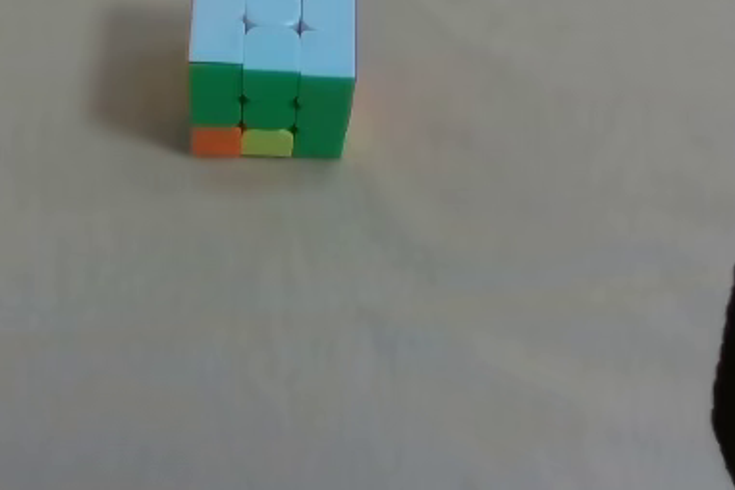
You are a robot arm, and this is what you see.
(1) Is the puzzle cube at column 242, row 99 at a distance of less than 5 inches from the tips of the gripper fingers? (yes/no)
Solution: No
